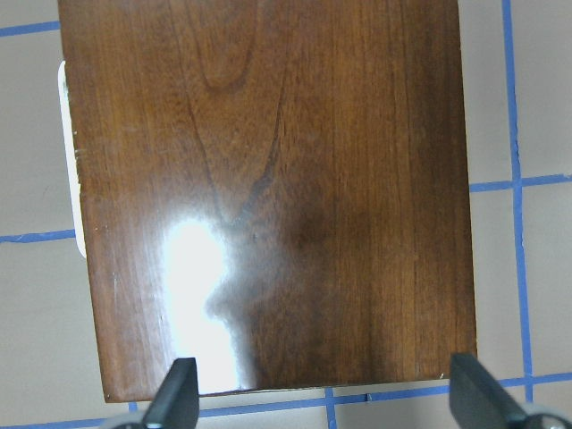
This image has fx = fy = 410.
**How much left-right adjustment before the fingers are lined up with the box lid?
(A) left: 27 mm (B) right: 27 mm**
(A) left: 27 mm

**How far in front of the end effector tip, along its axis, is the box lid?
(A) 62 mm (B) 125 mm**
(B) 125 mm

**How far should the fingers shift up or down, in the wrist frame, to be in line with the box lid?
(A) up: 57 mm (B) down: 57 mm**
(A) up: 57 mm

